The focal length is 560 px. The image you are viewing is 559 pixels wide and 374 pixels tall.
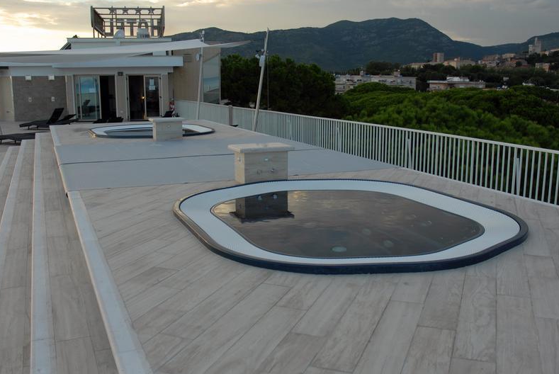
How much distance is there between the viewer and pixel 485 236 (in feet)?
17.7

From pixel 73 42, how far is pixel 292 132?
635 inches

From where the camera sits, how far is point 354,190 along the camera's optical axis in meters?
7.93

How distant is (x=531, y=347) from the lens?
3.14 m

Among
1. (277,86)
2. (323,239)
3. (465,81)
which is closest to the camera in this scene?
(323,239)

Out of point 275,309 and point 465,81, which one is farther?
point 465,81

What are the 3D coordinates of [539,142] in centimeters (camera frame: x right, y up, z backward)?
(1009, 172, -2172)

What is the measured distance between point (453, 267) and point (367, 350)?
1.63 meters

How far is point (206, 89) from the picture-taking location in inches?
930

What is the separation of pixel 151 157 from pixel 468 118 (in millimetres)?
13861

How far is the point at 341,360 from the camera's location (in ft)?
9.84

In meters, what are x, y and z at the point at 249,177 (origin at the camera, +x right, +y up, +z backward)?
(-0.42, 0.13, -7.76)

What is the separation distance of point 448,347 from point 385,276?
116 cm

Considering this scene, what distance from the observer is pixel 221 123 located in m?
17.9

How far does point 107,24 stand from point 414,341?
30.4 m

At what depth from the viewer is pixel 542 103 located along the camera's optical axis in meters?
40.0

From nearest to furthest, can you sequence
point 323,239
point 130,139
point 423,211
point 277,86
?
point 323,239
point 423,211
point 130,139
point 277,86

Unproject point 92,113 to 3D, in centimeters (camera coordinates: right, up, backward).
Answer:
(-776, 304, -2363)

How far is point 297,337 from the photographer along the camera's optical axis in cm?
327

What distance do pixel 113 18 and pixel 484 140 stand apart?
2631 centimetres

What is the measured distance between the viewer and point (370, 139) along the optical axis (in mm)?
10742

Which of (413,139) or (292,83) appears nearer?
(413,139)

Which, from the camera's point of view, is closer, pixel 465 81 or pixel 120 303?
pixel 120 303
